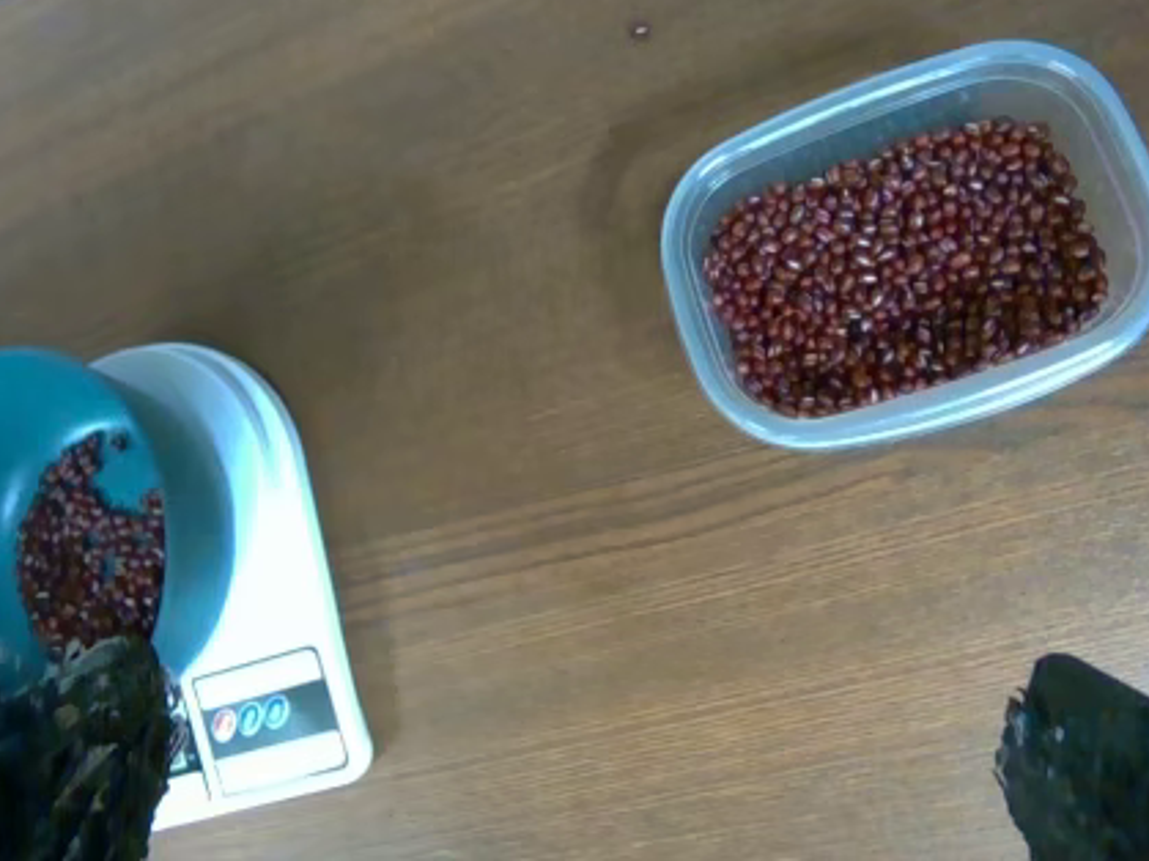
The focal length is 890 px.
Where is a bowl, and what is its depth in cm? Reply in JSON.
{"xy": [1026, 80], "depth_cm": 30.3}
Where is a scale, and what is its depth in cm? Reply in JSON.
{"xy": [275, 747], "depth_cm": 39.5}
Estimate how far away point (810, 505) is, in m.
0.366
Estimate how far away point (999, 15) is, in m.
0.376
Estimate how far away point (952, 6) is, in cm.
38.2
